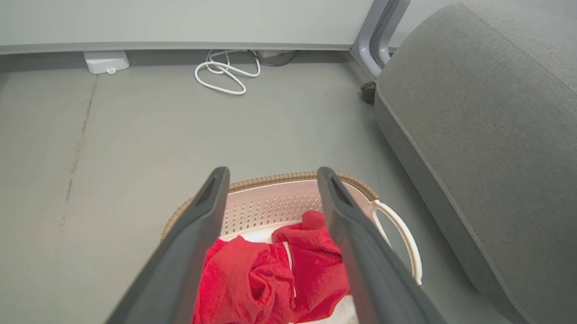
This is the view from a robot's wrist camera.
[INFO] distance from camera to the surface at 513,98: 31.8 centimetres
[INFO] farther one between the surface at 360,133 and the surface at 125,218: The surface at 360,133
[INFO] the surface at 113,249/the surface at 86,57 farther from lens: The surface at 86,57
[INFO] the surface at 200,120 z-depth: 54.2 centimetres
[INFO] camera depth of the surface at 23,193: 37.1 centimetres
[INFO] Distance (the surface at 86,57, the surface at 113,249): 46.9 centimetres
